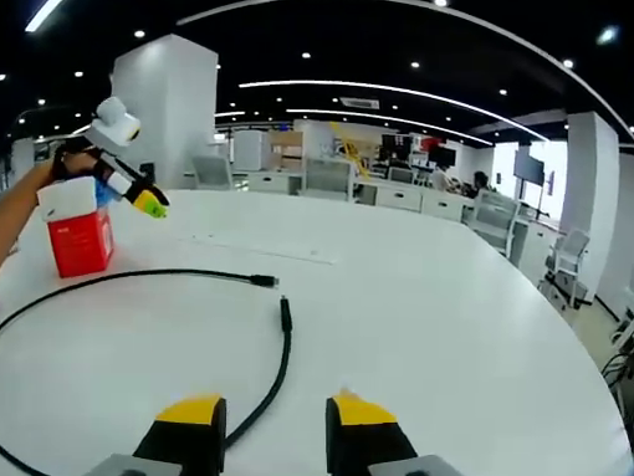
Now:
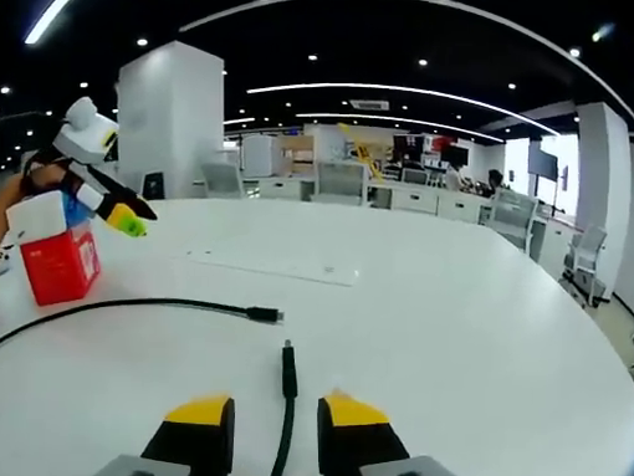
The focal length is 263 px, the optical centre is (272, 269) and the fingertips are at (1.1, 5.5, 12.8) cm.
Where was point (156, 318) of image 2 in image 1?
[169, 287]
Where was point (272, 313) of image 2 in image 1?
[270, 280]
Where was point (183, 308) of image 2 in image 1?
[195, 276]
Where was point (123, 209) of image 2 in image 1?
[148, 194]
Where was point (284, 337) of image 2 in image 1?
[280, 295]
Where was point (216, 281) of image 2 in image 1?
[221, 257]
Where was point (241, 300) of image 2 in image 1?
[243, 271]
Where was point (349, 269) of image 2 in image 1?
[336, 254]
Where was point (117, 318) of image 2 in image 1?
[135, 287]
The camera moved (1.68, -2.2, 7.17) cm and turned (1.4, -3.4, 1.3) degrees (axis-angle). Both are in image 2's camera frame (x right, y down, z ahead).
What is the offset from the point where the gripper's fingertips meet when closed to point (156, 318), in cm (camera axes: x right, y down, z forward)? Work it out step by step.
Match in image 1: (169, 287)
Lens distortion: too large to triangulate
Depth by eye ≈ 25.0 cm
Right of the camera ≈ -12.1 cm
Down from the camera ≈ 5.1 cm
From the fingertips = (right, down, depth) − fingertips = (-12.1, 5.1, 25.0) − (1.1, 5.5, 12.8) = (-13.2, -0.4, 12.2) cm
Between the fingers? no
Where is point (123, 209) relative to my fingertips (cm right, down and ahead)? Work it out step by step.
Match in image 1: (148, 194)
Lens distortion: too large to triangulate
Depth by eye ≈ 26.3 cm
Right of the camera ≈ -17.2 cm
Down from the camera ≈ -7.0 cm
From the fingertips = (right, down, depth) − fingertips = (-17.2, -7.0, 26.3) − (1.1, 5.5, 12.8) = (-18.3, -12.5, 13.5) cm
Between the fingers? no
